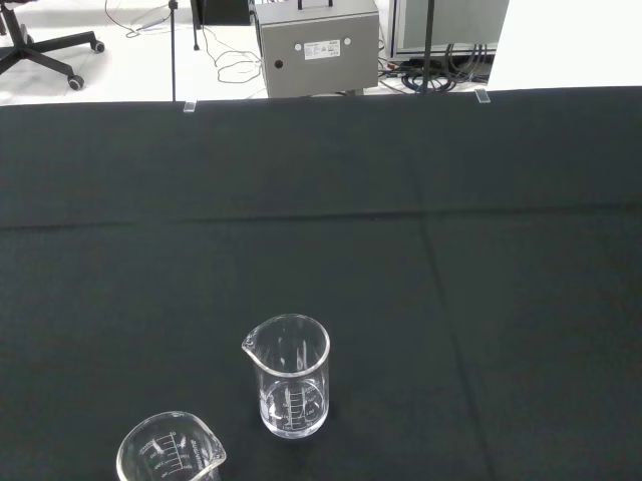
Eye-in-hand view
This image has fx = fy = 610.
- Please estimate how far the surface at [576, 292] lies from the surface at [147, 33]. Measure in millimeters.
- 2490 millimeters
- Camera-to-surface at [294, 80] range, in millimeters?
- 2026 millimeters
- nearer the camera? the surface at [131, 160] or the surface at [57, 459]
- the surface at [57, 459]
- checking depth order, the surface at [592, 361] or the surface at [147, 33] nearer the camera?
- the surface at [592, 361]
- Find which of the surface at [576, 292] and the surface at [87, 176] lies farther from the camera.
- the surface at [87, 176]
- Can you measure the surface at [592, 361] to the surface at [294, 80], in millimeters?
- 1595 millimeters
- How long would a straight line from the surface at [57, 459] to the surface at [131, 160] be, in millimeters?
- 480 millimeters
